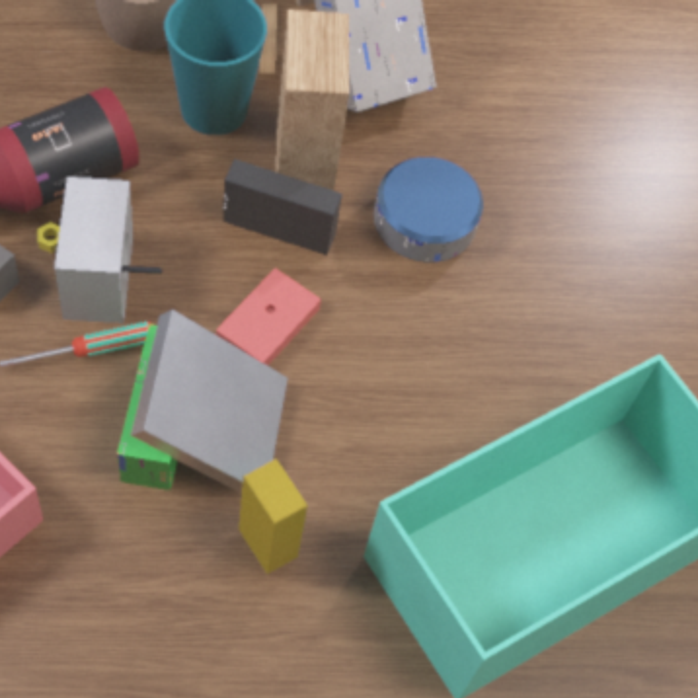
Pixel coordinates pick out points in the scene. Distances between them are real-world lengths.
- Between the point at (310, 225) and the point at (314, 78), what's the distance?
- approximately 4.8 in
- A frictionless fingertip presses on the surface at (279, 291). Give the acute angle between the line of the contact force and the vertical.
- approximately 0 deg
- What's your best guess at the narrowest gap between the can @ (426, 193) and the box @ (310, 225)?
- approximately 1.3 in
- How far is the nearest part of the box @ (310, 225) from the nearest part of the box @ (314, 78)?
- approximately 0.3 in
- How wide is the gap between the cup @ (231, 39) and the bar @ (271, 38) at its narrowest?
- approximately 1.0 in
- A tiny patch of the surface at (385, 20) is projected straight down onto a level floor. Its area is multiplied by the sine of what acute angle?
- approximately 40 deg
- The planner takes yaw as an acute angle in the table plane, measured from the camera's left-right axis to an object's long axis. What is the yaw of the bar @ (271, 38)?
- approximately 90 deg
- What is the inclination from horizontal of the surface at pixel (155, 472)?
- approximately 90 deg
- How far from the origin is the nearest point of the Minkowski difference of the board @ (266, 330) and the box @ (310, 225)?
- approximately 1.4 in
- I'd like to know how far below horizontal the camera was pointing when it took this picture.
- approximately 59 deg
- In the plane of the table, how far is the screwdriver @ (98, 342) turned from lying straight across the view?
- approximately 18 deg
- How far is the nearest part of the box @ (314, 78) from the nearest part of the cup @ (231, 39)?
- approximately 0.7 in
